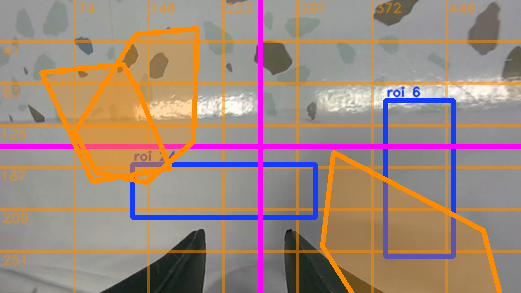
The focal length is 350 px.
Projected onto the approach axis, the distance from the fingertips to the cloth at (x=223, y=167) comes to 6cm.
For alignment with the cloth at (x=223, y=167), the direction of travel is left.
